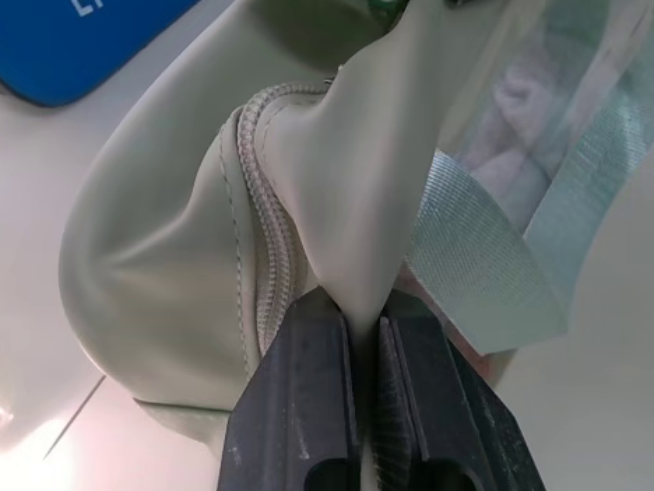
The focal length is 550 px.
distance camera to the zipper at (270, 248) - 9.9 cm
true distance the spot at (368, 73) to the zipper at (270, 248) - 3.4 cm
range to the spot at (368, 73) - 9.5 cm
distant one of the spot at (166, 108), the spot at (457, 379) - the spot at (166, 108)
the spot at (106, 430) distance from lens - 22.8 cm
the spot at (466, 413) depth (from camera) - 6.5 cm
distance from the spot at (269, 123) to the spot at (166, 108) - 2.8 cm
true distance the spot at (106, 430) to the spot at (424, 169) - 20.0 cm
